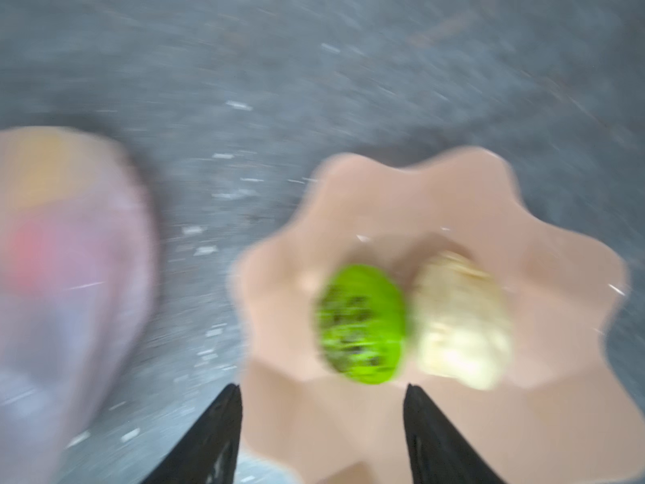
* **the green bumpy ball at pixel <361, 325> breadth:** 6 cm
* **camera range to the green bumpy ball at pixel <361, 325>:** 17 cm
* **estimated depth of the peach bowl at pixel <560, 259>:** 18 cm
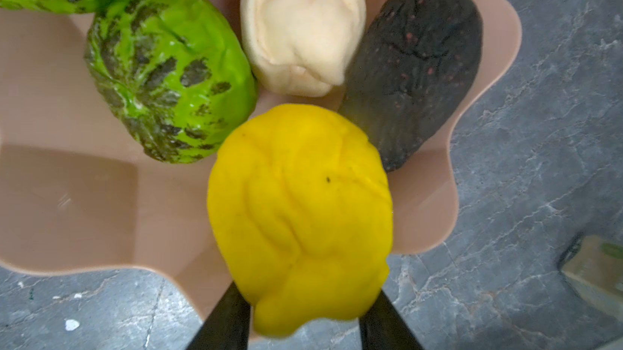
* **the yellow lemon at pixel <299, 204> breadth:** 5 cm
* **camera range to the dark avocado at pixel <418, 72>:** 10 cm
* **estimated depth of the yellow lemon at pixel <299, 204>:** 7 cm
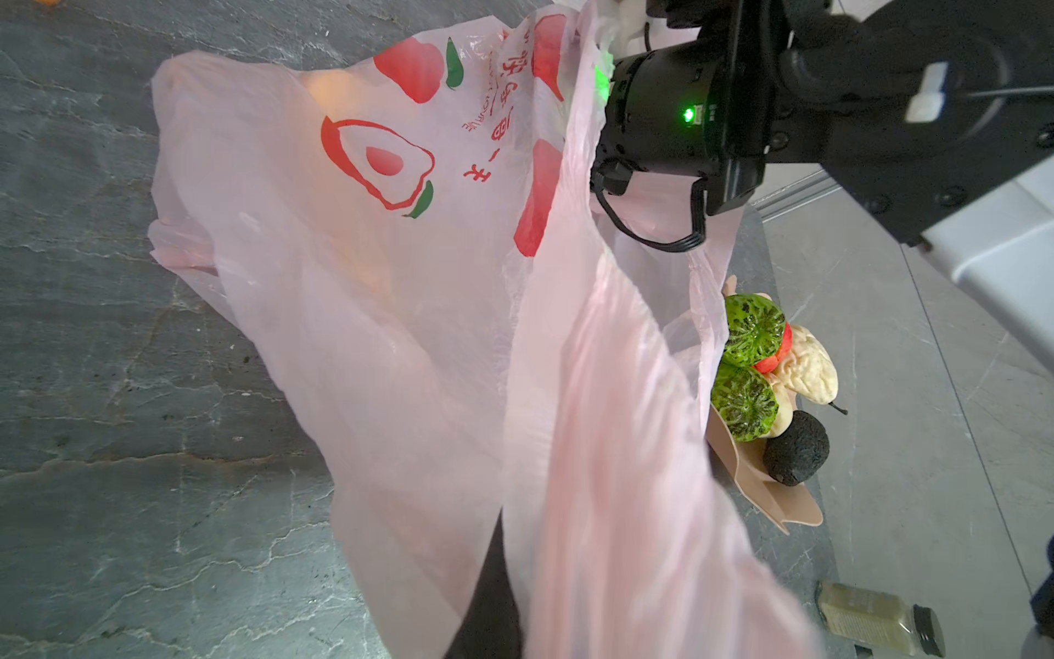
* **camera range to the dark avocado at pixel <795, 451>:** 40 cm
